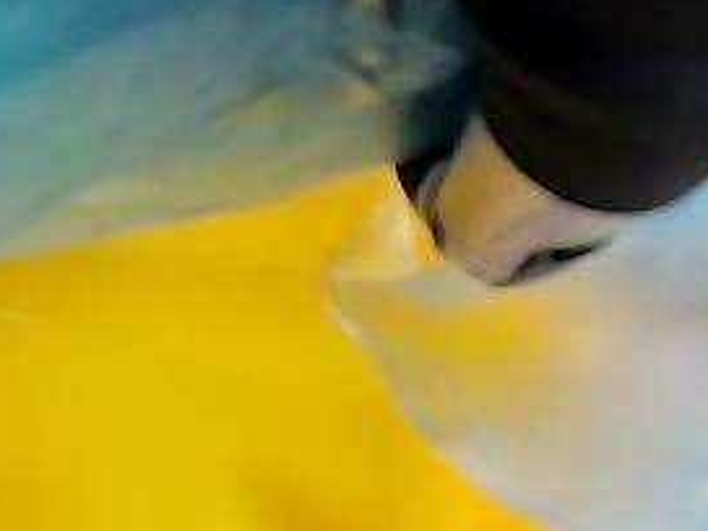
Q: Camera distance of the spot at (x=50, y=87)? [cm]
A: about 12.0 cm
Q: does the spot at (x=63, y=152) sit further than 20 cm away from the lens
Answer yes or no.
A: no
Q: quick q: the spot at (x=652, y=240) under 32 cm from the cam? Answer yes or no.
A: yes
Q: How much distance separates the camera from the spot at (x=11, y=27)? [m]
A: about 0.108 m
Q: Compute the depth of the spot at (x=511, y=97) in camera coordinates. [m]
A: about 0.071 m
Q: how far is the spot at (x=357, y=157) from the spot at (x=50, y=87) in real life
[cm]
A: about 5.3 cm
